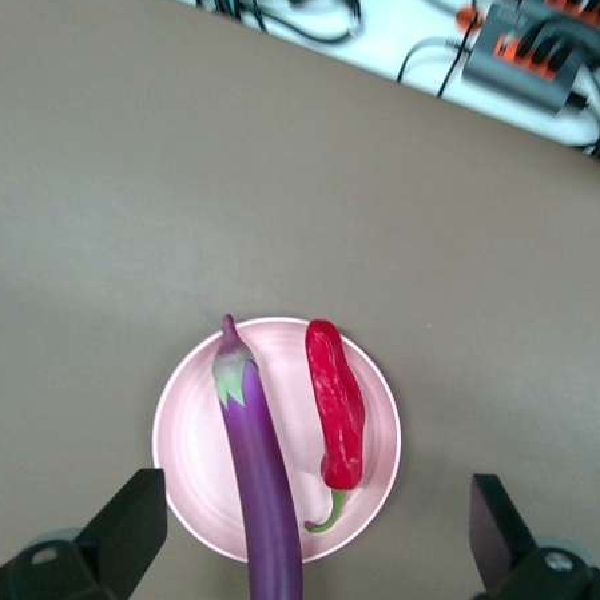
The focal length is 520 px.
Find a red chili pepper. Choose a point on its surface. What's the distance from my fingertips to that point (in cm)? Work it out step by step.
Where the fingertips would meet: pixel (319, 503), depth ≈ 16.4 cm
Red chili pepper: pixel (340, 402), depth ≈ 39.1 cm
Ahead = object depth − fingertip depth = 39.1 − 16.4 = 22.7 cm
Right of the fingertips ≈ 0.2 cm
Down from the fingertips ≈ 1.0 cm
Distance = √(ahead² + right² + down²) = √(22.7² + 0.2² + 1.0²) = 22.7 cm
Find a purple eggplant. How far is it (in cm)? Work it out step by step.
Position in the image: (271, 528)
Edge pixels: (235, 473), (283, 465)
Size in the image = √((283 − 235)² + (473 − 465)²) = 49 px
Actual size ≈ 3.6 cm
Depth = focal length × actual size ÷ size in the image = 520 × 3.6 ÷ 49 = 38.2 cm
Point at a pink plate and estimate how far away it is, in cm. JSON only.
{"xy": [189, 436], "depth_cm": 42.9}
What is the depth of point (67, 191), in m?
0.443
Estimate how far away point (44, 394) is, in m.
0.433
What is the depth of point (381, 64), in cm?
46.2
